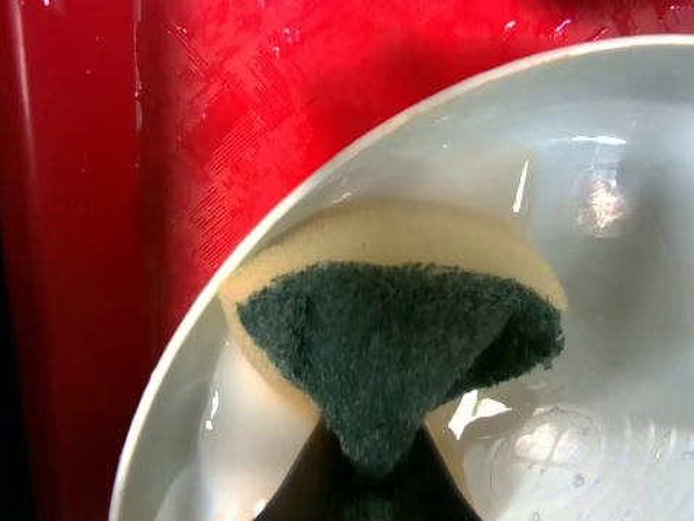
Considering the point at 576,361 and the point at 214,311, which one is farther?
the point at 576,361

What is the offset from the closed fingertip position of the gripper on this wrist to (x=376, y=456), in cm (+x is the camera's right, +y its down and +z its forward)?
(0.0, -0.3, -2.2)

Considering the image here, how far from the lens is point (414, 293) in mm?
77

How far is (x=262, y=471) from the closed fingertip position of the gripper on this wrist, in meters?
0.023

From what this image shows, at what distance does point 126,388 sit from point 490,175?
0.076 metres

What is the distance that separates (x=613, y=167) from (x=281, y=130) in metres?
0.065

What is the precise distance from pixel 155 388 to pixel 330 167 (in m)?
0.048

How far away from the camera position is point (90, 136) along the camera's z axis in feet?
0.237

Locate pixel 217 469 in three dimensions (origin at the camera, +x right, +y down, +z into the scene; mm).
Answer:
(-26, 42, 96)

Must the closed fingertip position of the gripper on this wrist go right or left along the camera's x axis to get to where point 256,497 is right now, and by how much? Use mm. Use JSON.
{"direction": "left", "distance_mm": 23}

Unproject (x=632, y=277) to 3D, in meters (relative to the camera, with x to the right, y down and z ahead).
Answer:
(0.063, 0.004, 0.100)

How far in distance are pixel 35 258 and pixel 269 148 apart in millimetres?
40

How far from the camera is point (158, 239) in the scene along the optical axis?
8.5 cm

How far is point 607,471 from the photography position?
0.116 metres

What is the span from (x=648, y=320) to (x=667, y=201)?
0.028 m

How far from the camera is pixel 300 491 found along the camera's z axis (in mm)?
62

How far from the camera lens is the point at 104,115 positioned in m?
0.073

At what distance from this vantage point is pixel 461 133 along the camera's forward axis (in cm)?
8.2

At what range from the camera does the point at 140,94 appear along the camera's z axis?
7.8cm

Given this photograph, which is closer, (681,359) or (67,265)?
(67,265)

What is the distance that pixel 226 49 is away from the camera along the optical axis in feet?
0.255

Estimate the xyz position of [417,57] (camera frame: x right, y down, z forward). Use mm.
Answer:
(13, -36, 83)

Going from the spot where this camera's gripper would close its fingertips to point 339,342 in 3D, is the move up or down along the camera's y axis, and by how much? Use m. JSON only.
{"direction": "up", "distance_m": 0.021}

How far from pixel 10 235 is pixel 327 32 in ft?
0.191
